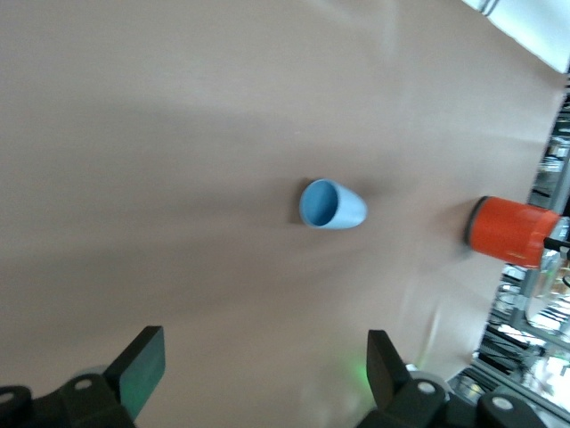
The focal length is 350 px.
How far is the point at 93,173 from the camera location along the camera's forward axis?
373 mm

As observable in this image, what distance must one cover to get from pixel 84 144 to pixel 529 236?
103.5 cm

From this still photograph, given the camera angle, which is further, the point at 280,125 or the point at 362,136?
the point at 362,136

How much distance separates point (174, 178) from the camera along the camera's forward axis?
0.433 meters

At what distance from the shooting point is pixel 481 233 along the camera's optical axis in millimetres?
1018

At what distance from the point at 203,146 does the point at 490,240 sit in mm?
909

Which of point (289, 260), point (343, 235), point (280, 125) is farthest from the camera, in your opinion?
point (343, 235)

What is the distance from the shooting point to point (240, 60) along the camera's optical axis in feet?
1.450

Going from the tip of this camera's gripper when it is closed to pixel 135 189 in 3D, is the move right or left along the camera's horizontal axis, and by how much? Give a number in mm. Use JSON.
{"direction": "left", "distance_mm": 169}

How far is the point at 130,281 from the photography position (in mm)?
434

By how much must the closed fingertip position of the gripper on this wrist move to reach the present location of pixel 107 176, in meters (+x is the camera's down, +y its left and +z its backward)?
(-0.108, 0.191, -0.218)

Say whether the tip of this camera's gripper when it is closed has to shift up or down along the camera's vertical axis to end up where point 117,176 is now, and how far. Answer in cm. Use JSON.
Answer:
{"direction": "up", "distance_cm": 10.9}

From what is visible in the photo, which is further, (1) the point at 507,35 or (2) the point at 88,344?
(1) the point at 507,35

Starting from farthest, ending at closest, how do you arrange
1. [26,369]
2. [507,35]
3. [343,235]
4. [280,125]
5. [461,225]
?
1. [461,225]
2. [507,35]
3. [343,235]
4. [280,125]
5. [26,369]

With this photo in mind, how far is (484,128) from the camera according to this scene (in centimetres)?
94.7

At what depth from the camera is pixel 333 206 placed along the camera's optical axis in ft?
1.999

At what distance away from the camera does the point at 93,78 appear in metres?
0.348

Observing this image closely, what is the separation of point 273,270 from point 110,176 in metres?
0.300

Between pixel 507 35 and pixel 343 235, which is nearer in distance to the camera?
pixel 343 235

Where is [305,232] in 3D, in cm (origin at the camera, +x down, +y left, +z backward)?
(2.5, -3.2, -61.2)

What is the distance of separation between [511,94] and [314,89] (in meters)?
0.783

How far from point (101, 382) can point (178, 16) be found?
39.4cm

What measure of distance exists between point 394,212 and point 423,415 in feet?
2.342

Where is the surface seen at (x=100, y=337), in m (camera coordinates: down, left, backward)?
(0.150, 0.235, -0.429)

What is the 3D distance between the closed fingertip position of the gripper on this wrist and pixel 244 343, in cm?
46.1

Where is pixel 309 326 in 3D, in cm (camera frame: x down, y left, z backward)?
(21.9, -4.4, -69.5)

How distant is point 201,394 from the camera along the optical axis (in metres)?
0.564
